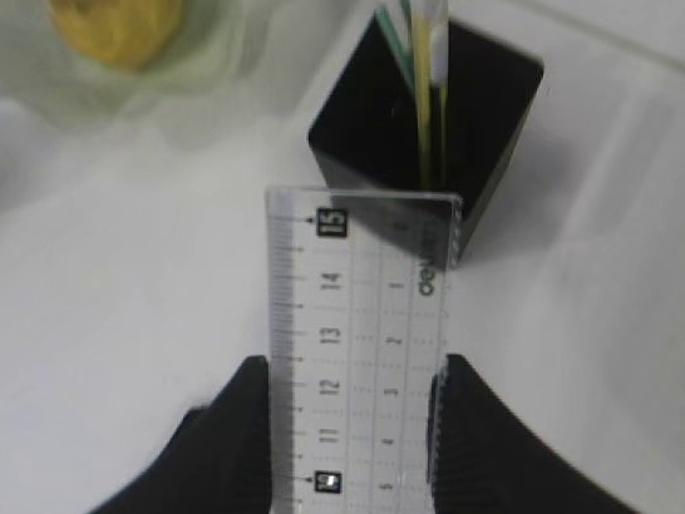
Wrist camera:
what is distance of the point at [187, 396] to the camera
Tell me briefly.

Measured from the camera, the point at [187, 396] is 13.5 in away.

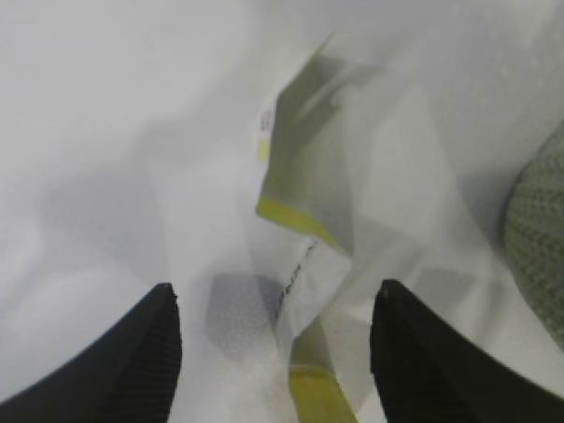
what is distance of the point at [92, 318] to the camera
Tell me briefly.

Measured from the camera, the point at [92, 318] is 5.2 in away.

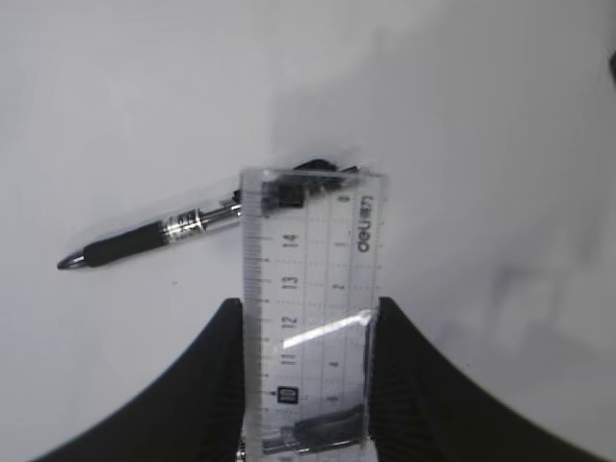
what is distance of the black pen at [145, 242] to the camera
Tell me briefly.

Measured from the camera, the black pen at [145, 242] is 8.6 in away.

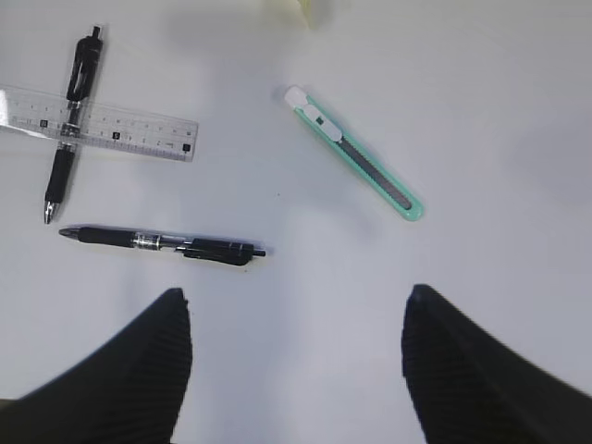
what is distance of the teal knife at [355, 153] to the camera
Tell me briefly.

Measured from the camera, the teal knife at [355, 153] is 12.5 in away.

